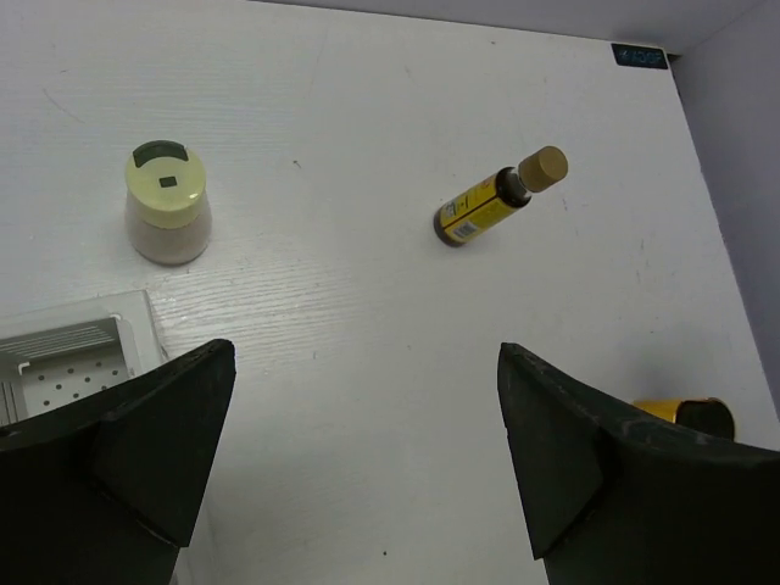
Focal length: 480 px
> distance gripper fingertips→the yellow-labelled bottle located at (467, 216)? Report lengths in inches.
Around 12.2 inches
